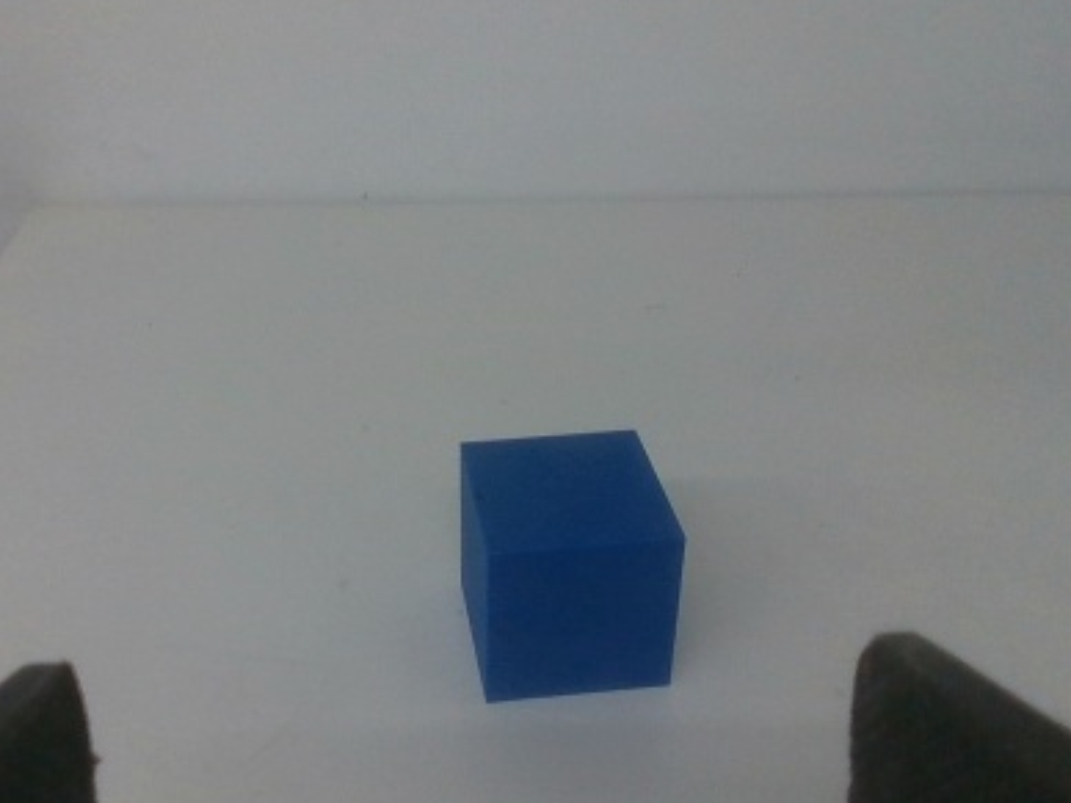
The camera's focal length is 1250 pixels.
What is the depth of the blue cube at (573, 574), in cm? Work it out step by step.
Physical size ≈ 6.8 cm
Opposite edges: (562, 437), (583, 690)
Size in the image = sqrt((583 - 562)^2 + (690 - 437)^2) = 254 px
Depth = focal length * physical size / size in the image = 1250 * 6.8 / 254 = 33.5 cm
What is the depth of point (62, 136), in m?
0.623
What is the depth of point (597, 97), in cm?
61.0
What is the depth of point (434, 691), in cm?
34.0
